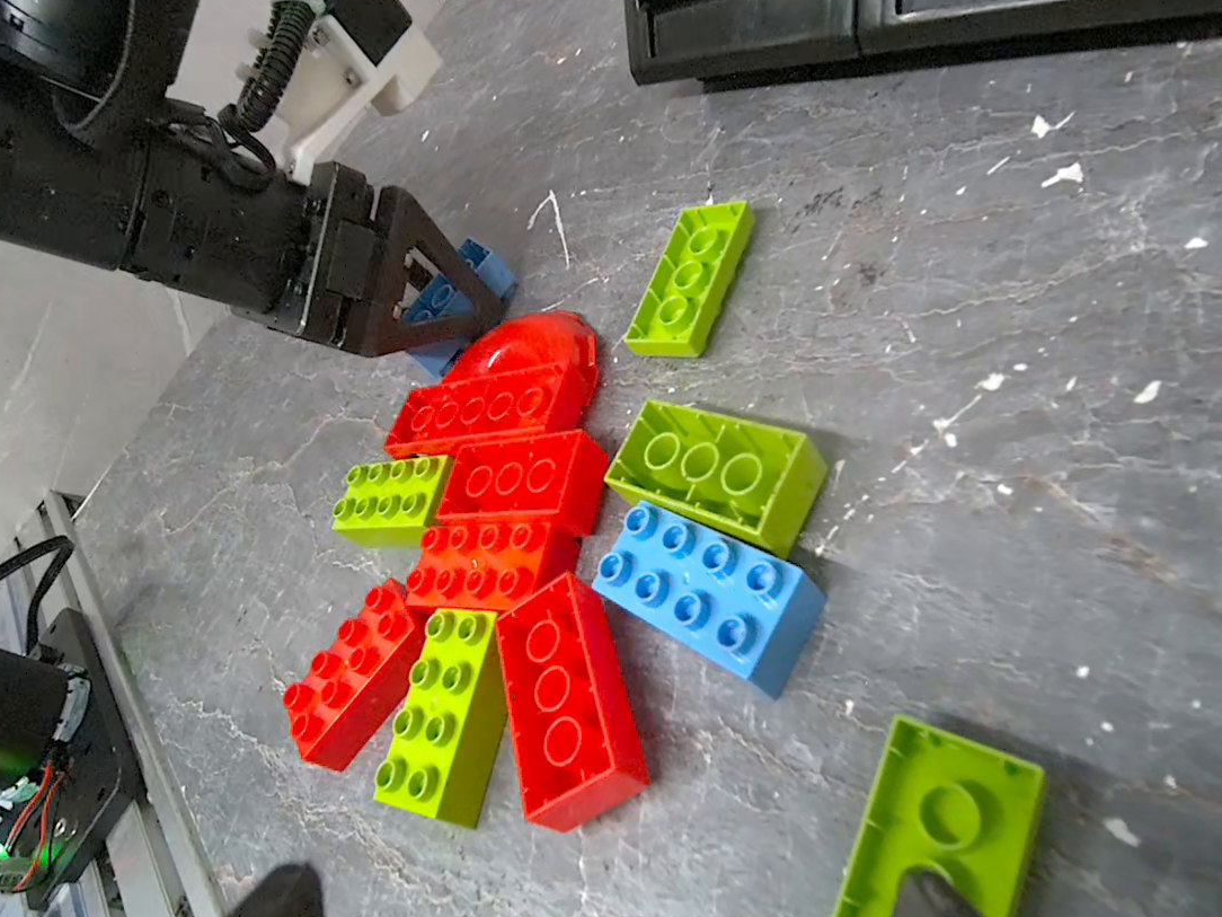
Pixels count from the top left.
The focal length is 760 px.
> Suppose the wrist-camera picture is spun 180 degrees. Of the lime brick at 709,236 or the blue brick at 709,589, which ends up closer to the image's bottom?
the lime brick
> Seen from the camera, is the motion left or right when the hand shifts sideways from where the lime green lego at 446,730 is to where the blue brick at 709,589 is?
right
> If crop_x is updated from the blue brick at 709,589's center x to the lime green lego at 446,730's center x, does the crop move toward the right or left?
left
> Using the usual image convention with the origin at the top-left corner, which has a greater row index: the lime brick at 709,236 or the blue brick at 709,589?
the blue brick
